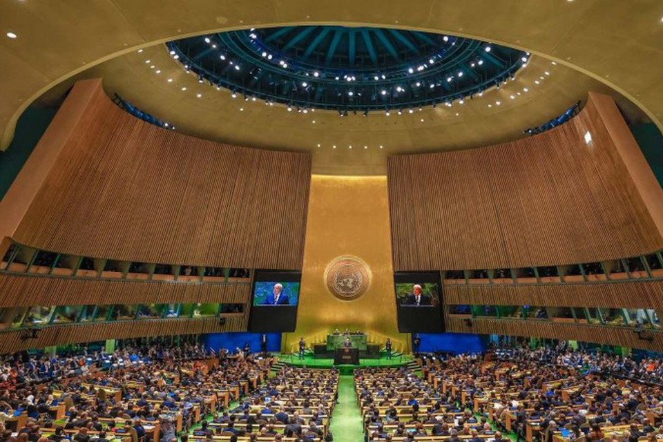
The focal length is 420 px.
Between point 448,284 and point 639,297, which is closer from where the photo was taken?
point 639,297

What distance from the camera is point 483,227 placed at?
2275 centimetres

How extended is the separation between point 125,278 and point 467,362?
16996mm

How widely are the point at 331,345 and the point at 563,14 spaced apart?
68.6 feet

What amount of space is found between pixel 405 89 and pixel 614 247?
11614mm

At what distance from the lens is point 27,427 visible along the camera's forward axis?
8.29 meters

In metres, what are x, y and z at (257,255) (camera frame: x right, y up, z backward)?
(-4.09, -1.90, -23.59)

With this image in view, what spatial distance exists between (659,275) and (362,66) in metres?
15.3

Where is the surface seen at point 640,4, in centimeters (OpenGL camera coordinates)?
(606, 425, -833)

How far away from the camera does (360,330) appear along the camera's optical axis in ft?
89.7

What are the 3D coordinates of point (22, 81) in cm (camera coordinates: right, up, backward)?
(-850, 385, -1167)

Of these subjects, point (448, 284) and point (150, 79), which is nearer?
point (150, 79)

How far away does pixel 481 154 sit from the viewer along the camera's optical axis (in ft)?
74.2

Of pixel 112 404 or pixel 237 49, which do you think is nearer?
pixel 112 404

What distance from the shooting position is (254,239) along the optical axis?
2355cm

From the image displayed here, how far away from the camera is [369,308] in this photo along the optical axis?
27625 millimetres

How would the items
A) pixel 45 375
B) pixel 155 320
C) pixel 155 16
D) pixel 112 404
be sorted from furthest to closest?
pixel 155 320 → pixel 45 375 → pixel 112 404 → pixel 155 16

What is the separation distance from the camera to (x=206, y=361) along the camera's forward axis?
22.0m

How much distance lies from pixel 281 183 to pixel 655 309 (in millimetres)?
17794

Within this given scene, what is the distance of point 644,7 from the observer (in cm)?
840

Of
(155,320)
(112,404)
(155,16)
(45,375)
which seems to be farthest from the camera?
(155,320)

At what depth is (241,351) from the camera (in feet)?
81.6

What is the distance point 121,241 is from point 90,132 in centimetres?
498
